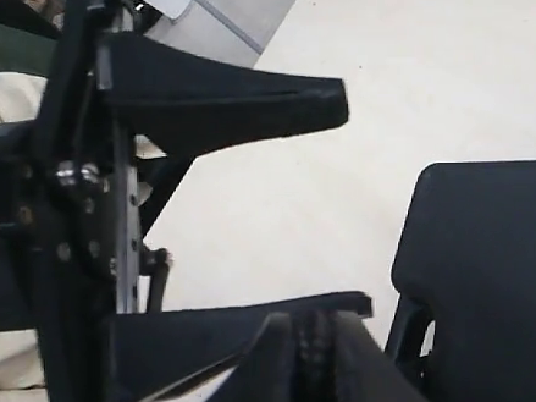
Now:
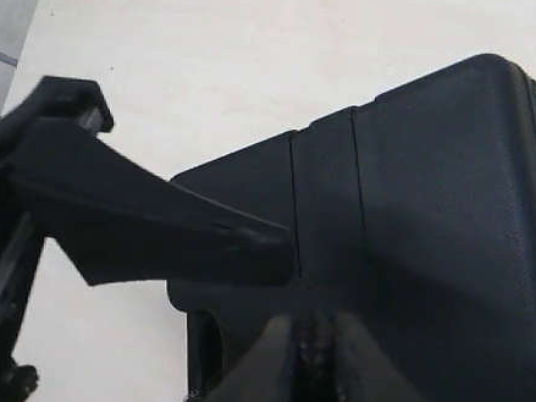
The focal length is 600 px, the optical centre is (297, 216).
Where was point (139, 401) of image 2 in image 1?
hidden
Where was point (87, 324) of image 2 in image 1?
[277, 294]
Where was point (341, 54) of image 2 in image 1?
out of view
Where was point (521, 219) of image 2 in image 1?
out of view
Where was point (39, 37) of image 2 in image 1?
[297, 20]
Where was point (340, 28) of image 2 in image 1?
out of view
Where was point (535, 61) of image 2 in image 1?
out of view
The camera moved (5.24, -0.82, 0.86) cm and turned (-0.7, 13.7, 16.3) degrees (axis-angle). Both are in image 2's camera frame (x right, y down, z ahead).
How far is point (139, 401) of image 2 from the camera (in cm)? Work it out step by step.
In image 1: hidden, so can't triangulate
Depth by eye: about 43.6 cm
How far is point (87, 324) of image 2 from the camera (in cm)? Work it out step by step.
In image 1: (277, 294)
Lens distortion: small
With the camera's turn undone = (277, 294) rotated by (0.7, -13.7, -16.3) degrees = (154, 312)
Shift in x = 154 - 87 = 67 px
Pixels from centre = 154 - 297 = -143 px
Depth = (focal length * move right - pixels from centre * move ahead) / shift = (600 * 5.24 - (-143) * 0.86) / 67 = (3144 - (-122.98)) / 67 = 3266.98 / 67 = 48.8 cm
